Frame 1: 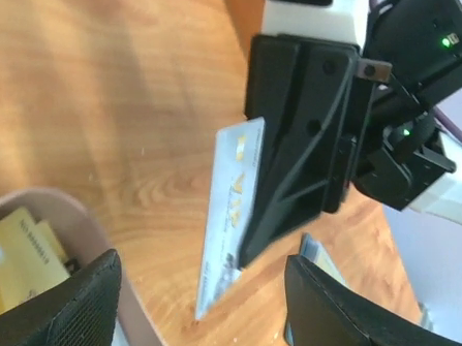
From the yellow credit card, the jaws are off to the right as seen in the photo.
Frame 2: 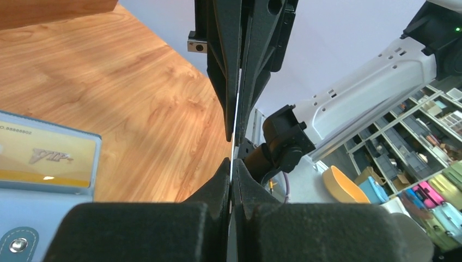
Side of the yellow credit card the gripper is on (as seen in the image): right
